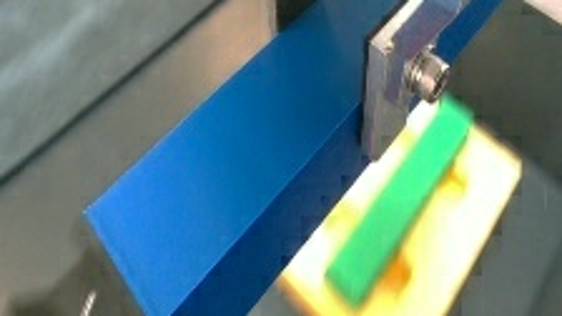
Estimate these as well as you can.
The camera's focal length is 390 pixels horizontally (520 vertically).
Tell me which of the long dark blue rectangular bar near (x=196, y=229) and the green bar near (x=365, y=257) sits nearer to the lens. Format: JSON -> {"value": "long dark blue rectangular bar"}
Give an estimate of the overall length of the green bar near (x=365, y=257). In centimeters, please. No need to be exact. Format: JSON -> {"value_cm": 20}
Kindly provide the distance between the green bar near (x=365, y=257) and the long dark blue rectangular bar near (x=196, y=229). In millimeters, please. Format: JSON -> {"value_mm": 260}
